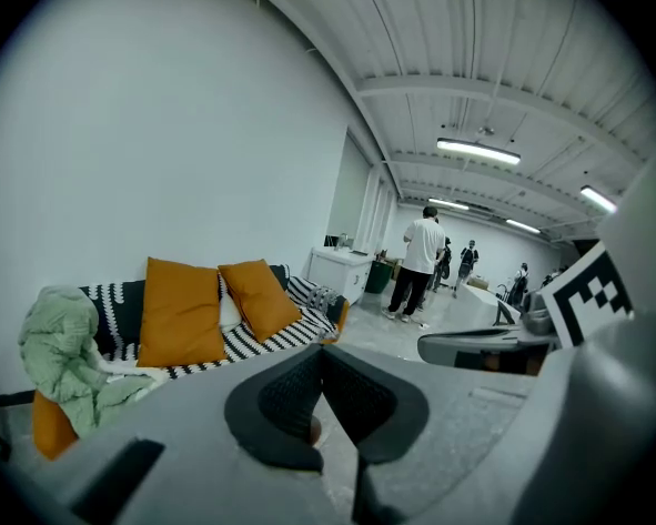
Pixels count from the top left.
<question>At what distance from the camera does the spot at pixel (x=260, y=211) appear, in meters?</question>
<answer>1.164</answer>
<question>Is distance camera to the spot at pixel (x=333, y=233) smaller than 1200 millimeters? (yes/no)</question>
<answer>No.</answer>
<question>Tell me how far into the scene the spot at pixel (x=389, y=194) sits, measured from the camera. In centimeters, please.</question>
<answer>451.5</answer>
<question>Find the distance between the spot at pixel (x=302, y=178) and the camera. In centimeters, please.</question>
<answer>143.4</answer>
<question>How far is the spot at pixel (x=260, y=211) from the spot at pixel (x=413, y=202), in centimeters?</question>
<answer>503.0</answer>
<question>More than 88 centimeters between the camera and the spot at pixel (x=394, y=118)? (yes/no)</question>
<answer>Yes.</answer>
